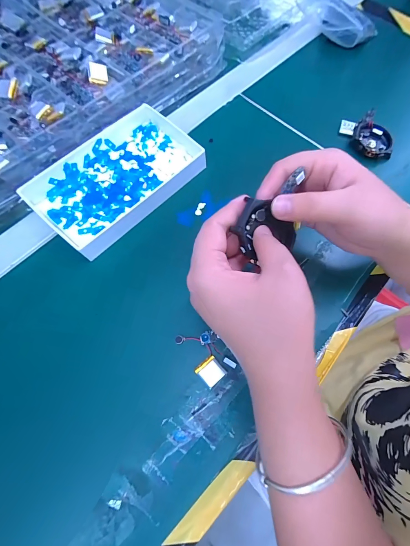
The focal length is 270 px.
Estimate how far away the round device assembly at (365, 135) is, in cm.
34.3
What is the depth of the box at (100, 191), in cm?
29.6
